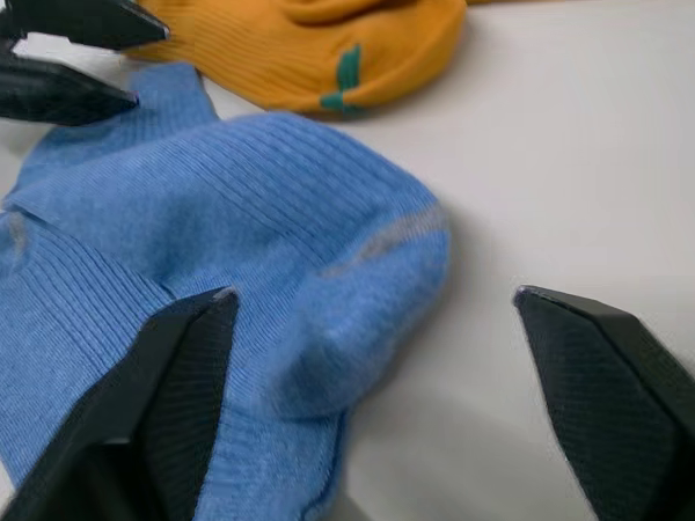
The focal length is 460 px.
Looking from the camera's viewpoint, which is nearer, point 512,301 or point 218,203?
point 512,301

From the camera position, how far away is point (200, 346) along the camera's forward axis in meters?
0.078

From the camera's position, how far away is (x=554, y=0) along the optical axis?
0.160 m

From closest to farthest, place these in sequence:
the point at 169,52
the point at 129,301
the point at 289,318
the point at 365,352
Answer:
the point at 365,352 < the point at 289,318 < the point at 129,301 < the point at 169,52

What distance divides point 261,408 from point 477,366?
57mm

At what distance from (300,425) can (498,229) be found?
75 millimetres

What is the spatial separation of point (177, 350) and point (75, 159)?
17.0 cm

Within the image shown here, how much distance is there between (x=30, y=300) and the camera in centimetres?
17.0

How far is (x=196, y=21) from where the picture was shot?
0.222 metres

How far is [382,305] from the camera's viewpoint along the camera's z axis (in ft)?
0.365

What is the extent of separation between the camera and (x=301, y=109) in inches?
6.70

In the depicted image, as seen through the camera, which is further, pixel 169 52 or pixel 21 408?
pixel 169 52

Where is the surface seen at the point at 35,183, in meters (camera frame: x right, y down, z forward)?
(-0.132, -0.032, 0.187)

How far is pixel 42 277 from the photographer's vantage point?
6.81 inches

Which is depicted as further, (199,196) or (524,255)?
(199,196)

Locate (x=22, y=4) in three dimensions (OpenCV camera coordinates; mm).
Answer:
(-144, -113, 194)

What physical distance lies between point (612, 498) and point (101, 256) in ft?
0.552

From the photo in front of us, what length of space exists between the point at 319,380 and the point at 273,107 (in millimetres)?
115

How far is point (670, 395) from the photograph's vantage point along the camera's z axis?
6.1 centimetres

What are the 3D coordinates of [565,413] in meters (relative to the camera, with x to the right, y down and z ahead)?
(0.040, 0.029, 0.084)

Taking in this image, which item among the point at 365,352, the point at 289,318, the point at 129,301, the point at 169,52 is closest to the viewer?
the point at 365,352

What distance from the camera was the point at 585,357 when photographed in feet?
0.250

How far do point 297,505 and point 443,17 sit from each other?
155 mm
